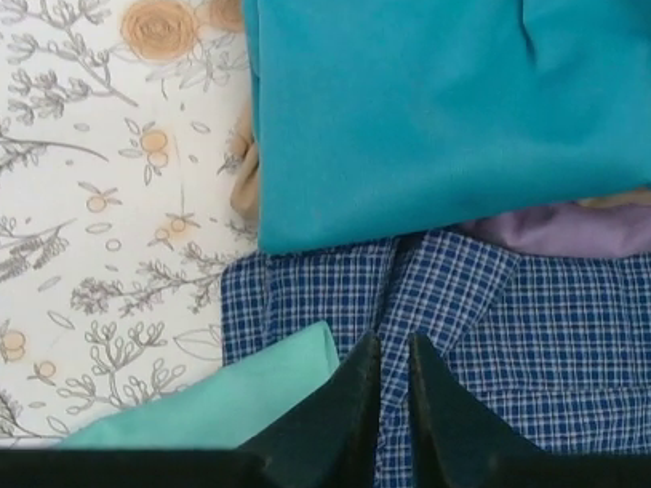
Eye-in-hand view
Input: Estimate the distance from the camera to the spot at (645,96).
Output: I'd estimate 23.7 cm.
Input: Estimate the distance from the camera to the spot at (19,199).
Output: I'd estimate 31.9 cm.
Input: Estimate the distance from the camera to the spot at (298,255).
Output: I'd estimate 28.7 cm.
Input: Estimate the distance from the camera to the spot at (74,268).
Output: I'd estimate 31.2 cm.
